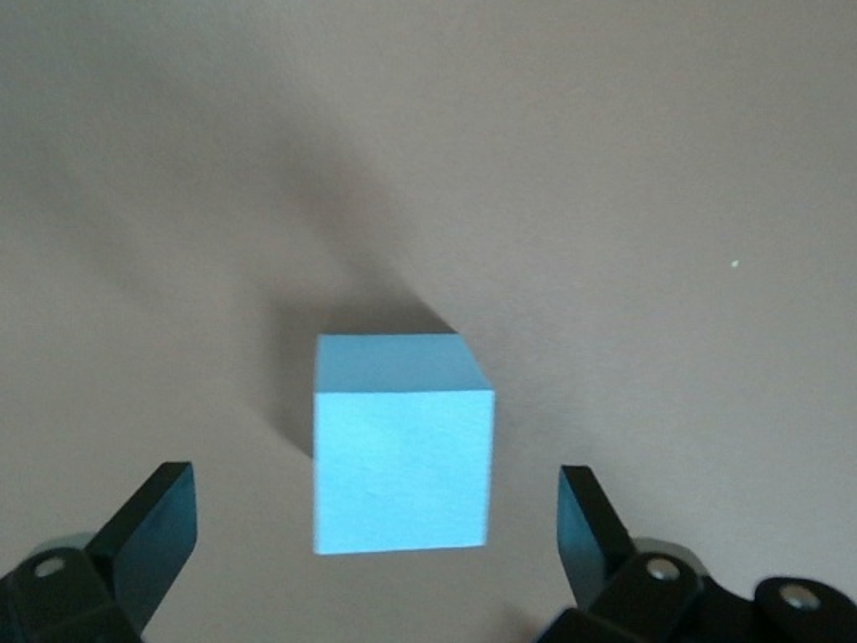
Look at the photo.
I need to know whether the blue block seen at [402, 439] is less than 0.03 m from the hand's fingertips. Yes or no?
No
